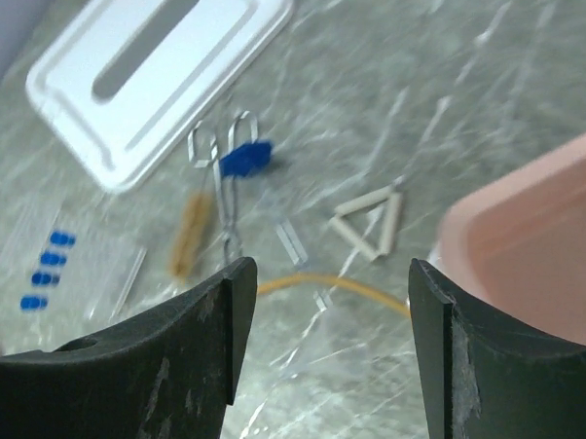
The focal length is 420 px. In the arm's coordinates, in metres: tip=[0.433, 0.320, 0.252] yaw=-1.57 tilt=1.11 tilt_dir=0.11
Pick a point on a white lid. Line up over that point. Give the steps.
White lid: at (121, 91)
Going straight down, the gripper lands at: (400, 294)
Gap right in the picture ≈ -0.300 m
Gap up in the picture ≈ 0.220 m
Picture right, in the arm's axes = (cos(yaw), sin(yaw)) = (cos(-1.57), sin(-1.57)) = (0.001, -1.000)
Picture up, in the arm's axes = (-sin(yaw), cos(yaw)) = (1.000, 0.001)
Move = gap right × picture right + gap up × picture up = -0.300 × (0.001, -1.000) + 0.220 × (1.000, 0.001) = (0.220, 0.300) m
Goal = tip + move = (0.433, 0.320) + (0.220, 0.300) = (0.653, 0.620) m
Length of the move = √(0.220² + 0.300²) = 0.372 m
Already lined up (within 0.02 m)? 0.372 ≥ 0.02, so no
